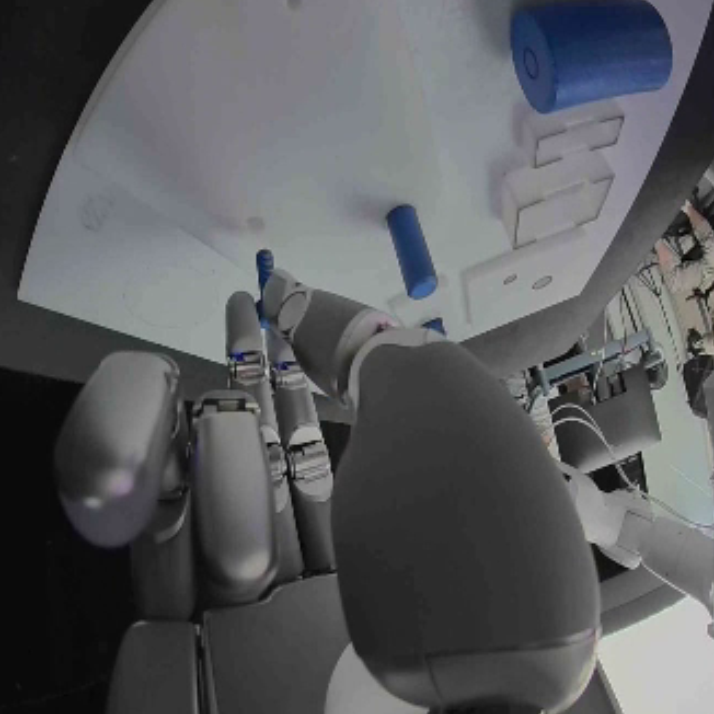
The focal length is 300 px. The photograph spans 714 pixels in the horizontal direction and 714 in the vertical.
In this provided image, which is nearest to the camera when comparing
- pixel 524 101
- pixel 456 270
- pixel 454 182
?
pixel 524 101

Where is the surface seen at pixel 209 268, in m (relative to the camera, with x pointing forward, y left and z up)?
(0.161, 0.087, 0.044)

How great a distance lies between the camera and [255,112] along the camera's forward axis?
93mm

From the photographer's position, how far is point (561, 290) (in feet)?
0.973

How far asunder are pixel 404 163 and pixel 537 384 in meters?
1.452

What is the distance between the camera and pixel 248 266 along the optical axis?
15.7cm

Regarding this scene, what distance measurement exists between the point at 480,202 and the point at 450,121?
6.0 cm

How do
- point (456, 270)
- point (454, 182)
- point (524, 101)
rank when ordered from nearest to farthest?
1. point (524, 101)
2. point (454, 182)
3. point (456, 270)

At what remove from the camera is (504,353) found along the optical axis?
499 mm

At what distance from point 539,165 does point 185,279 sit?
20.6 centimetres

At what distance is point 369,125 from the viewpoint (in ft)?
0.364

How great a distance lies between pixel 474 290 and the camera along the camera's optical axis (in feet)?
0.817

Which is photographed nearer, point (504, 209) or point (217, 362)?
point (504, 209)

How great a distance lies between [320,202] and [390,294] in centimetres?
10.5

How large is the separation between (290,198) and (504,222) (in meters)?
0.136

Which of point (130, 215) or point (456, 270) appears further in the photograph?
point (456, 270)

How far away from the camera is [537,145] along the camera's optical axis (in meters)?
0.118

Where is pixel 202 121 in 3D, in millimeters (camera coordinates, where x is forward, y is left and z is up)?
(87, 55, 70)

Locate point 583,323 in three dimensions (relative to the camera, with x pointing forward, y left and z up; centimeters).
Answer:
(45.5, -41.9, 6.1)

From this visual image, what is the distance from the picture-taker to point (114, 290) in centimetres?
14.4

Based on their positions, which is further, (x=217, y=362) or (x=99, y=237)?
(x=217, y=362)

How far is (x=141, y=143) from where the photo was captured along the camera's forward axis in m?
0.082

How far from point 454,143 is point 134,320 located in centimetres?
21.7
